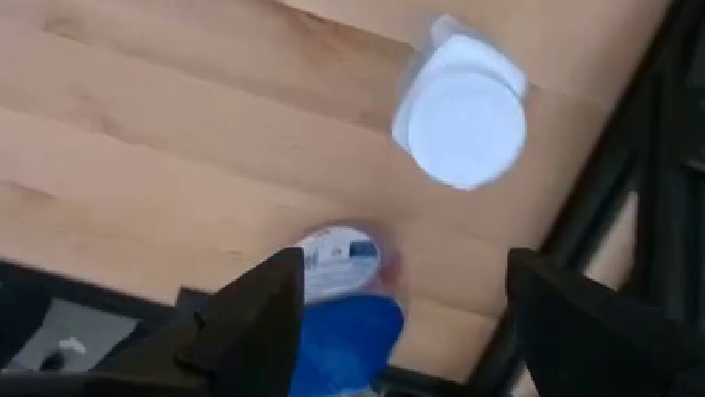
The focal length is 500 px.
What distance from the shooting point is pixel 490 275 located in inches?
11.43

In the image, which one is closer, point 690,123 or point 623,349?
point 623,349

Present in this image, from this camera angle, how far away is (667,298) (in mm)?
172

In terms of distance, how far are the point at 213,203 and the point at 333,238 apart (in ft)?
0.24

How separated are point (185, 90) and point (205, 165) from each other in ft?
0.14

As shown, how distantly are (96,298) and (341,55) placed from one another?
22.1 cm

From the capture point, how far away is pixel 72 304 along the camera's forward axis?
1.069 ft

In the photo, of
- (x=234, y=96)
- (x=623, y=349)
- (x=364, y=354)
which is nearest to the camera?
(x=623, y=349)

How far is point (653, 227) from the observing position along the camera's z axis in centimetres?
18.5

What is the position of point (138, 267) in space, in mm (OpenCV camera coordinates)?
(-129, 41, 306)

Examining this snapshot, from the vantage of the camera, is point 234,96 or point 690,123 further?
point 234,96

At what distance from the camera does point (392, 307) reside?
218mm

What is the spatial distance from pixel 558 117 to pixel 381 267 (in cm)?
11.4

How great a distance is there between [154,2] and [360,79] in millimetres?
102

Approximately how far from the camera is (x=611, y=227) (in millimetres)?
247

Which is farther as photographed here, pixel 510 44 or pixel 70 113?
pixel 70 113

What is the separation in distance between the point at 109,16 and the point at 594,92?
9.22 inches

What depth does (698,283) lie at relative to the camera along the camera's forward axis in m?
0.17

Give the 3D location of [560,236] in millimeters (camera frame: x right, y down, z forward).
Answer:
(110, 20, 262)

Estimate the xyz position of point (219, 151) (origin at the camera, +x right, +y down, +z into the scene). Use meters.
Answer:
(-0.070, -0.025, 0.265)

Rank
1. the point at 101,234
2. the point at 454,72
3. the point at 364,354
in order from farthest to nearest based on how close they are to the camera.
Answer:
the point at 101,234
the point at 364,354
the point at 454,72

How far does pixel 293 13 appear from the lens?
229 millimetres

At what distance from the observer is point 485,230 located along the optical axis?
276 mm
